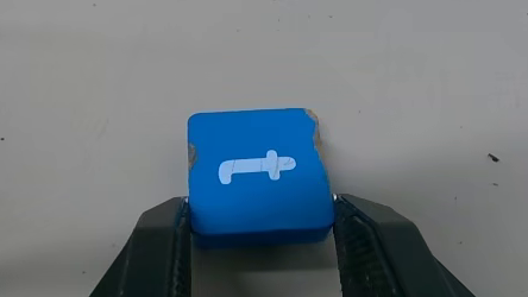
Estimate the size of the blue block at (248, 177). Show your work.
Physical size: about 2.9 cm
Opposite edges: (189, 181), (326, 173)
Apparent size = sqrt((326 - 189)^2 + (181 - 173)^2) = 137 px
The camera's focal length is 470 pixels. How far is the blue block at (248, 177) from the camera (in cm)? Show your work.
Depth = focal length * physical size / apparent size = 470 * 2.9 / 137 = 9.9 cm
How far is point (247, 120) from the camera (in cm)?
10.5
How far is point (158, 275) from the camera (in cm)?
6.9
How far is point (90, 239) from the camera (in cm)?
10.5
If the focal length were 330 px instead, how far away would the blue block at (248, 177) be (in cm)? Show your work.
Depth = focal length * physical size / apparent size = 330 * 2.9 / 137 = 7.0 cm
